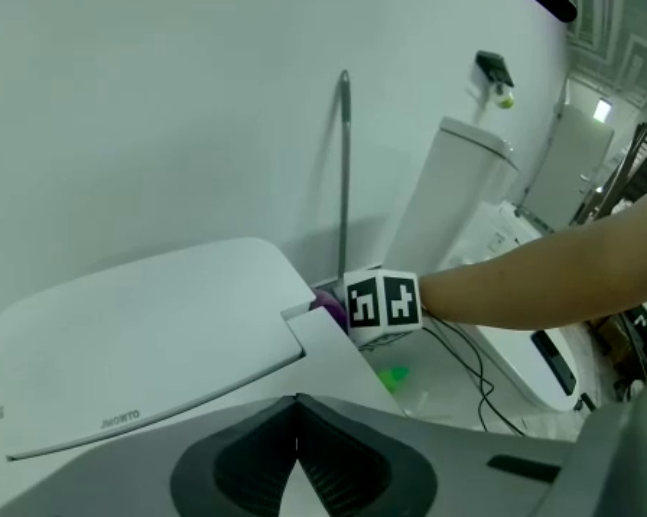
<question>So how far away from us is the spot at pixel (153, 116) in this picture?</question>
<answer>It's roughly 27.2 cm from the lens.</answer>
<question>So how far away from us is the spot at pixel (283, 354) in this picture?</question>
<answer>It's roughly 18.7 cm from the lens.</answer>
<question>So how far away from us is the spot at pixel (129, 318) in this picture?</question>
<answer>It's roughly 15.8 cm from the lens.</answer>
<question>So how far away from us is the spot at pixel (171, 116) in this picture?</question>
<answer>It's roughly 29.1 cm from the lens.</answer>
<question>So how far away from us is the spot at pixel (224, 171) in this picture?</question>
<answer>It's roughly 41.4 cm from the lens.</answer>
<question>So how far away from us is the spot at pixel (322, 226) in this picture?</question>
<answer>It's roughly 68.9 cm from the lens.</answer>
